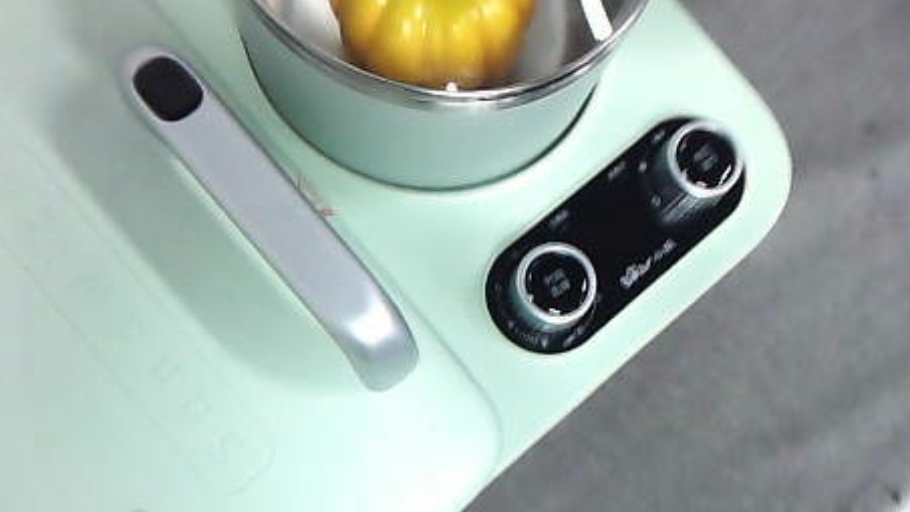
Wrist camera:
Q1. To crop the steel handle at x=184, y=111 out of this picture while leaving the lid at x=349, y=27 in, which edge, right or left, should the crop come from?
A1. left

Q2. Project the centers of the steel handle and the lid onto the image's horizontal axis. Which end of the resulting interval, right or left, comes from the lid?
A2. right

